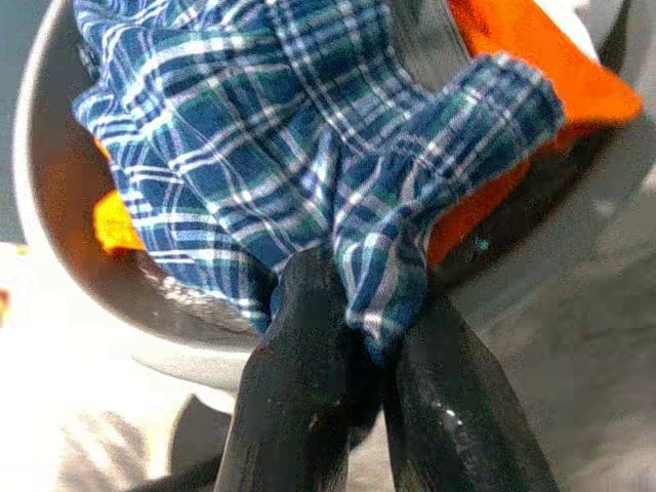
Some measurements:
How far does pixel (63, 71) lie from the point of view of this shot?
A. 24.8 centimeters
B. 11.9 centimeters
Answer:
A. 24.8 centimeters
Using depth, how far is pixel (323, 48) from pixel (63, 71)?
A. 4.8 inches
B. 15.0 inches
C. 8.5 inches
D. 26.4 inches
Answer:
C. 8.5 inches
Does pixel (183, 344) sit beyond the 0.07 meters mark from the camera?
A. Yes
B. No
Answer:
A. Yes
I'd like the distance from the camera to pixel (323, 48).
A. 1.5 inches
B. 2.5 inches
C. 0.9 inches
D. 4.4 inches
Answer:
D. 4.4 inches
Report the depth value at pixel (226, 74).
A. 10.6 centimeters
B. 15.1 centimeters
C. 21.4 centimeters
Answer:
A. 10.6 centimeters
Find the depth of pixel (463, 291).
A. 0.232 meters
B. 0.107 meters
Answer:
B. 0.107 meters
